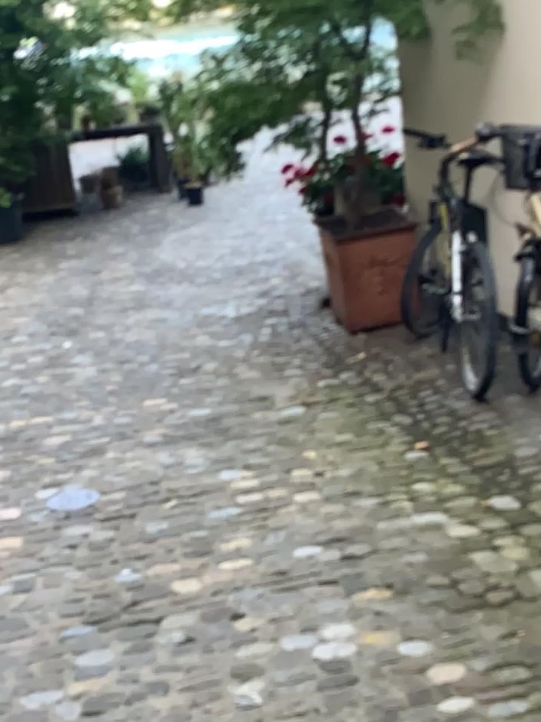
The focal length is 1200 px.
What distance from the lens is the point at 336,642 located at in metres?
3.19

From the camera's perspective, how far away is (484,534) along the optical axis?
3.79m

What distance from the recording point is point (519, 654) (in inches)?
119

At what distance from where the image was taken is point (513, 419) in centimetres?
484

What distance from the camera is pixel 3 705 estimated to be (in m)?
3.03

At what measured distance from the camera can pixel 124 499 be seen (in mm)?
4388

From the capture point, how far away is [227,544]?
3.91 m

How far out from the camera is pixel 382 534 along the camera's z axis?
12.7ft
